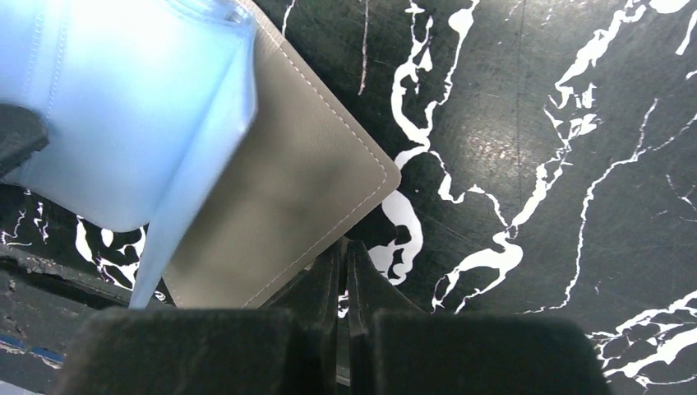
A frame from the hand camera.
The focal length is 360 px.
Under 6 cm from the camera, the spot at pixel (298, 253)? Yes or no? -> no
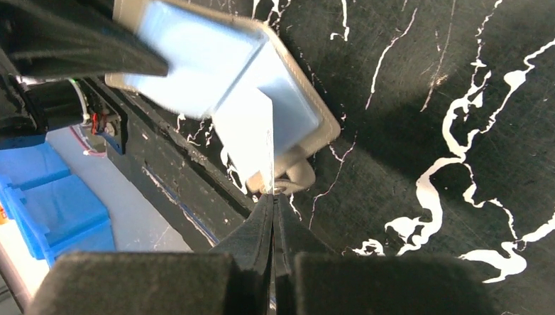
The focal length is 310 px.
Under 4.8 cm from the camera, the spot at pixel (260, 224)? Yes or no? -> no
